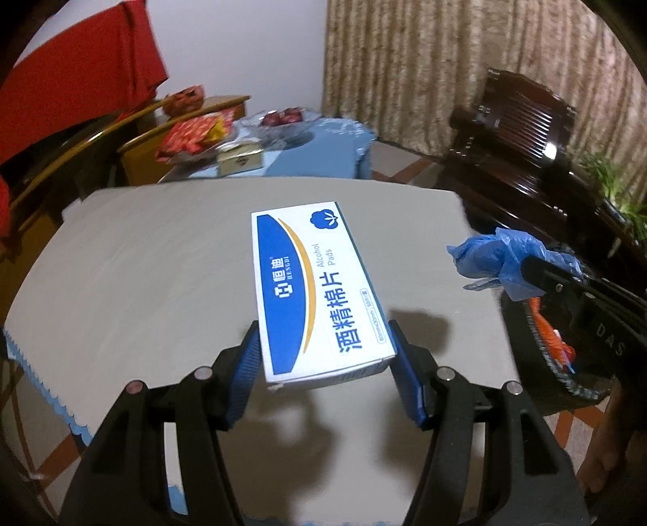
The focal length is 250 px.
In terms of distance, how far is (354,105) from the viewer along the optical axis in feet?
6.831

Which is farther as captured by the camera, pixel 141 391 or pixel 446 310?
pixel 446 310

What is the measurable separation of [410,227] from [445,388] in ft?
1.353

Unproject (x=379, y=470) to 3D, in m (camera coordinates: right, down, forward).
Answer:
(0.056, 0.214, 0.190)

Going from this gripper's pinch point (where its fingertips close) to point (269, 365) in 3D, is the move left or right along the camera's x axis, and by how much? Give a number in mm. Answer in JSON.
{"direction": "left", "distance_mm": 22}

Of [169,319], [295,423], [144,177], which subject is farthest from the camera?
[144,177]

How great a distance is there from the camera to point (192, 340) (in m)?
0.290

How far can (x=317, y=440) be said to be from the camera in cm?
21.6

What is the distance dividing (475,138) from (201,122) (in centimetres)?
136.1

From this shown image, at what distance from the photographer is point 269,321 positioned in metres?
0.103

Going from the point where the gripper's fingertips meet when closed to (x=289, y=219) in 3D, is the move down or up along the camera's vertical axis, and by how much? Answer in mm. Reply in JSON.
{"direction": "up", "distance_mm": 61}

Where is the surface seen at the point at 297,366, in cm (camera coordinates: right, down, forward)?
(-1.1, 4.0, 9.2)

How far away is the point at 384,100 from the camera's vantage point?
1.873 meters

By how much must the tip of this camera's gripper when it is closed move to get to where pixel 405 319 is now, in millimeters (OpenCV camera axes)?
(108, 38, 187)

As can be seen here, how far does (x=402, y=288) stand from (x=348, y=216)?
7.19 inches

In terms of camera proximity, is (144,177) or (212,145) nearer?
(212,145)

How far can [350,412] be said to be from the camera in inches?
9.34

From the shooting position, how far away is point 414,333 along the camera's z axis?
30.3 centimetres

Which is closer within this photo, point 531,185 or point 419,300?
point 419,300

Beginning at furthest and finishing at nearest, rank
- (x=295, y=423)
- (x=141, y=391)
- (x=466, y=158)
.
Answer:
(x=466, y=158), (x=295, y=423), (x=141, y=391)

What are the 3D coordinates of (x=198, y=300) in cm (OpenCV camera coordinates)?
(-18.8, 5.2, 33.4)

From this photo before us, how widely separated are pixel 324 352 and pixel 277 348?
1.9cm

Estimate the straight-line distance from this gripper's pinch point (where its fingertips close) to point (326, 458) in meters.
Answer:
0.180

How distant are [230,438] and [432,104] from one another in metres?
2.355

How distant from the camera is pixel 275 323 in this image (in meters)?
0.103

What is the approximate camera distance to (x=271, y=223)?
13.9 cm

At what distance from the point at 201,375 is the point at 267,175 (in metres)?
0.580
